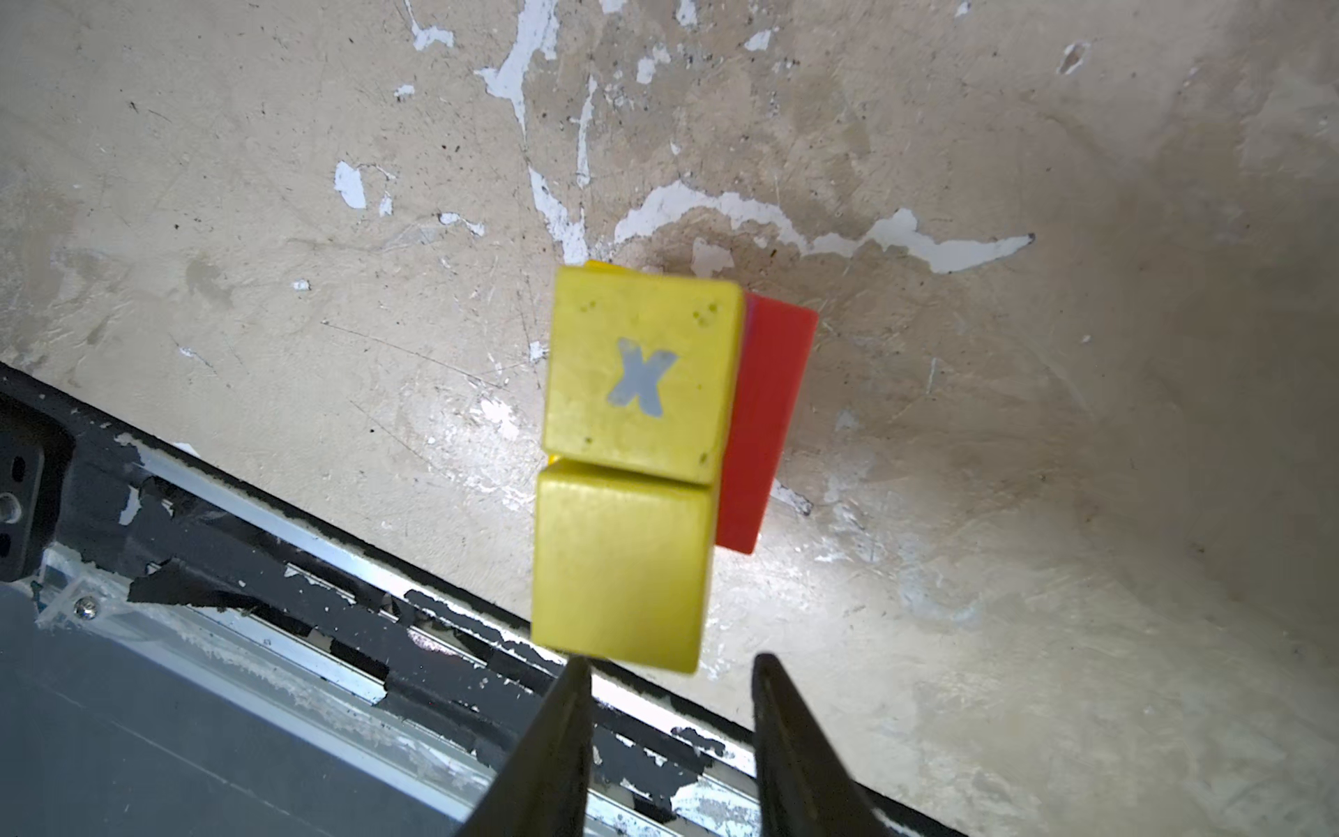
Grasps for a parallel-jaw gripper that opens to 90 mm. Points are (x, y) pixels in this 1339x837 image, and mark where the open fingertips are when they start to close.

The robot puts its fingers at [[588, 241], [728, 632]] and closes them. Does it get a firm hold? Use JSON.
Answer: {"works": true}

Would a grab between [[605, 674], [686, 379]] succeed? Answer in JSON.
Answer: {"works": false, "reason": "finger_hits_object"}

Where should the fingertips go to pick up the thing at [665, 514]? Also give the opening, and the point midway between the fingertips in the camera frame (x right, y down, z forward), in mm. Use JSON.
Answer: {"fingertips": [[536, 427], [771, 461]], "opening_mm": 53, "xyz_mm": [-4, 6, 105]}

